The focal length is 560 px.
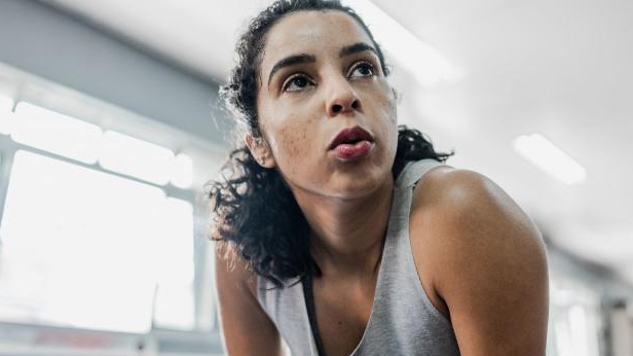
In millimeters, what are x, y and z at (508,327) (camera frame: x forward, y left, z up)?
(699, -243, -189)

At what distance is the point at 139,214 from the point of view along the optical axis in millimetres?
4025

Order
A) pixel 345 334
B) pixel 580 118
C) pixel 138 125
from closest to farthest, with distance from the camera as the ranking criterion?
1. pixel 345 334
2. pixel 138 125
3. pixel 580 118

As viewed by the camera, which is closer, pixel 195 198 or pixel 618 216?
pixel 195 198

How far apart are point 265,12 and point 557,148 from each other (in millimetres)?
4783

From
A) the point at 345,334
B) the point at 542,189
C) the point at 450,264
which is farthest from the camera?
the point at 542,189

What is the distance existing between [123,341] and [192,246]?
0.90 metres

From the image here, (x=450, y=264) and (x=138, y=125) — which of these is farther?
(x=138, y=125)

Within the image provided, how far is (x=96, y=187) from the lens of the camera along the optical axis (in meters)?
3.81

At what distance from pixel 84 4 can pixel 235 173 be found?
9.28ft

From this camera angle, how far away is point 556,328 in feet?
28.4

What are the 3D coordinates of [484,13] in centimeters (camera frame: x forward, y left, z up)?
(338, -100, 97)

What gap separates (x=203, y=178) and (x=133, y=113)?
0.76 meters

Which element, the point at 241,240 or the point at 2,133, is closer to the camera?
the point at 241,240

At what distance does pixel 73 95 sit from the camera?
3571 mm

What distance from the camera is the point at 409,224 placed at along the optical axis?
33.8 inches

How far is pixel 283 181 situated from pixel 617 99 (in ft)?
13.1

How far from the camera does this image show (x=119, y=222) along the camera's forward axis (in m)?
3.93

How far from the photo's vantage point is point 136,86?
3.97 meters

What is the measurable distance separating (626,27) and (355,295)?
3.29 metres

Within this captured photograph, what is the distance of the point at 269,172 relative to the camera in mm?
1185

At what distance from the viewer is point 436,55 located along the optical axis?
3.82 metres

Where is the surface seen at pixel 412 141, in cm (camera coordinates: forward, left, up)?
(114, -19, 7)
